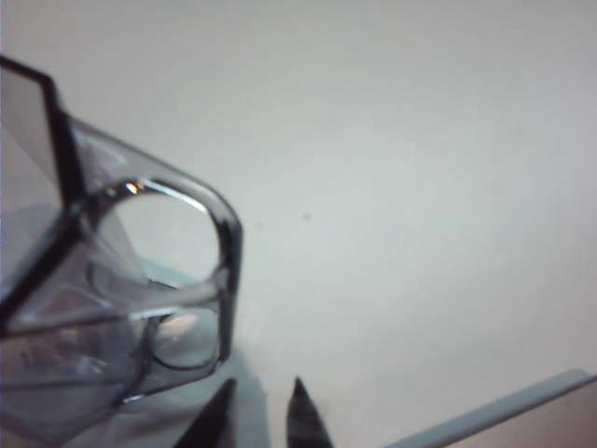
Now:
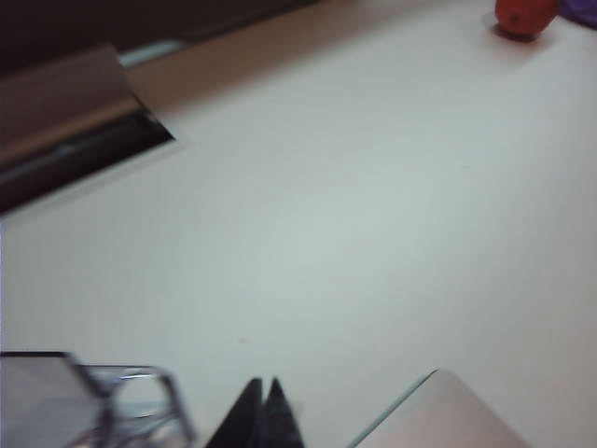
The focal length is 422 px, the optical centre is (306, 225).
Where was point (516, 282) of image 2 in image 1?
out of view
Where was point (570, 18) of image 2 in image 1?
out of view
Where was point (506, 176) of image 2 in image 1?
out of view
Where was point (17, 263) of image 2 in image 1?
[45, 22]
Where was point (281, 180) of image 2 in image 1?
[431, 30]
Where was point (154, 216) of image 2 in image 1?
[241, 20]
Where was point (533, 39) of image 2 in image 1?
out of view
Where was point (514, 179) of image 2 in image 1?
out of view
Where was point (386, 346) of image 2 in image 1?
[539, 311]
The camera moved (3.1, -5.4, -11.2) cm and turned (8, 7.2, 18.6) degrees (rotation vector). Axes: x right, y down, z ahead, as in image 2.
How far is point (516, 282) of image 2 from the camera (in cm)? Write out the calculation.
In image 1: out of view, so can't triangulate
Depth ~ 33.8 cm
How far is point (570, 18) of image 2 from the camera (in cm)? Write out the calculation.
In image 1: out of view, so can't triangulate
Depth ~ 61.9 cm
